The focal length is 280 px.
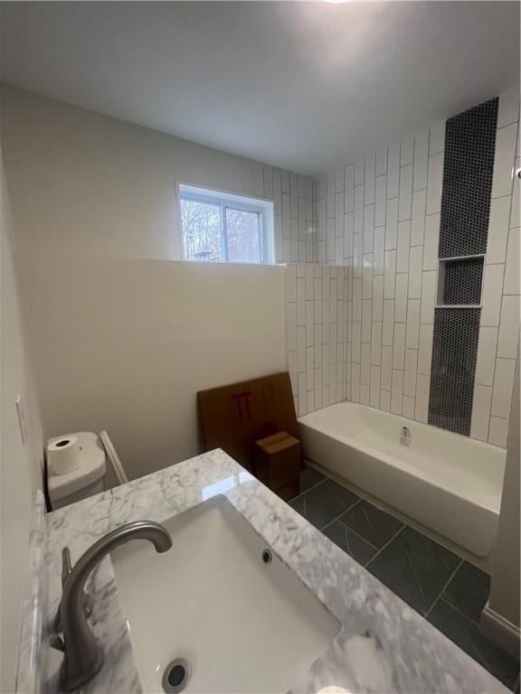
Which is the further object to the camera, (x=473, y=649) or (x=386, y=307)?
(x=386, y=307)

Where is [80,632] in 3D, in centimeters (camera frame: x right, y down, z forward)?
(-34, 53, 52)

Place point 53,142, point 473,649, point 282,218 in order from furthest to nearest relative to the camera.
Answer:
point 282,218 → point 53,142 → point 473,649

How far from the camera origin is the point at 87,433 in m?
1.51

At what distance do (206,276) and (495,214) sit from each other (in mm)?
1920

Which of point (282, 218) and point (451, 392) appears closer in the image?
point (451, 392)

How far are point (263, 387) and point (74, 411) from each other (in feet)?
4.11

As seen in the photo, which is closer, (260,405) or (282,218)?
(260,405)

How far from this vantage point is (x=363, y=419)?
273 centimetres

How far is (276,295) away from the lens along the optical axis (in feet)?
7.41

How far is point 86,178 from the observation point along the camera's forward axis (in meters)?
1.82

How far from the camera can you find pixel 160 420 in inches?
72.5

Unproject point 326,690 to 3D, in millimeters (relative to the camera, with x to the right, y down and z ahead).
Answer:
(115, 596, 487)

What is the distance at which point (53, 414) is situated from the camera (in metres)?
1.52

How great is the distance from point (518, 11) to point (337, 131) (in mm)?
1035

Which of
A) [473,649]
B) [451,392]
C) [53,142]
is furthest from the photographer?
[451,392]

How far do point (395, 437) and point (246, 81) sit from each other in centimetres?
278

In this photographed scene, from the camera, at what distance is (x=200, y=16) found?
1216 mm

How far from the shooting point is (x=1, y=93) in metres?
1.56

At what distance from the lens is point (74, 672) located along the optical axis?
0.52 metres

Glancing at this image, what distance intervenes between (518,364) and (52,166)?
8.51 feet

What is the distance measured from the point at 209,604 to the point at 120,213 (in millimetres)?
2200

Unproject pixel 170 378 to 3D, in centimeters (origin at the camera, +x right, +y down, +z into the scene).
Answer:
(-59, 20, 184)
